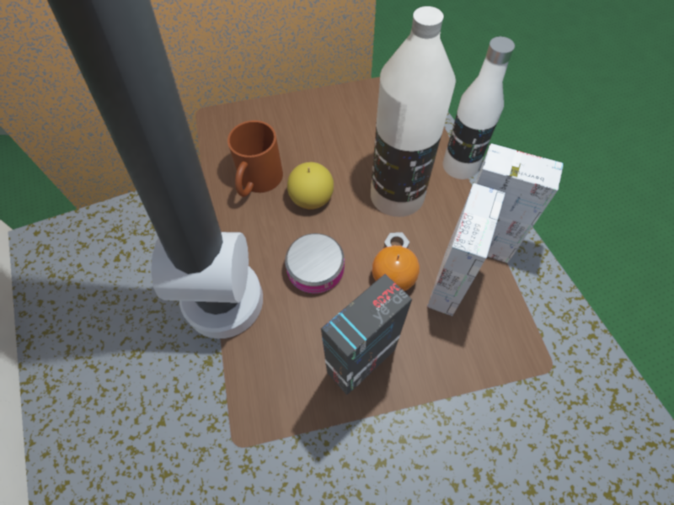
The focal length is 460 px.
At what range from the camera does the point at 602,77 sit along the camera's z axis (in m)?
1.88

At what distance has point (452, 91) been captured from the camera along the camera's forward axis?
52.5 centimetres

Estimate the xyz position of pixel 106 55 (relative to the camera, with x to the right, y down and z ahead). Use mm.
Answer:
(-160, -137, 317)

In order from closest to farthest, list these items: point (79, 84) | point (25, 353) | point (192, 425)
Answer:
point (192, 425) < point (25, 353) < point (79, 84)

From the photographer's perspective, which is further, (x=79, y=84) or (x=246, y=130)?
(x=79, y=84)

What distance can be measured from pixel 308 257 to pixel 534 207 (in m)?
0.30

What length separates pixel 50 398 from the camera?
594 millimetres

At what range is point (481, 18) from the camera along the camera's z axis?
81.61 inches

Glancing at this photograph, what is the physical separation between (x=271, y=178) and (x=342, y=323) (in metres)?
0.35

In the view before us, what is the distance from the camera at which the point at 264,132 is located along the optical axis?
71.8cm

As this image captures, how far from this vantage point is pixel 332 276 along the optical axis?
63.4cm

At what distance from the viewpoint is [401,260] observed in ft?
2.01

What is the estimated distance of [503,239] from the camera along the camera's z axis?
633mm

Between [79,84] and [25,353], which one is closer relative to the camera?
[25,353]

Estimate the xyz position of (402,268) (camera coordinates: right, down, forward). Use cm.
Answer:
(8.8, 2.2, 61.1)

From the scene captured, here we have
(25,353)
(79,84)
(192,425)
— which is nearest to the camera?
(192,425)

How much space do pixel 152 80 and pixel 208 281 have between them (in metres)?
0.24

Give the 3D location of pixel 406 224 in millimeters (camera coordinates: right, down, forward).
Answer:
(109, -44, 713)

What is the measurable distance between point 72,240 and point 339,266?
1.387 ft

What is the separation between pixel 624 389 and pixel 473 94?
1.431 feet

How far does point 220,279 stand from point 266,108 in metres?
0.44

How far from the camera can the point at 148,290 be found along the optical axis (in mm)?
666

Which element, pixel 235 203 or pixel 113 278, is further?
pixel 235 203
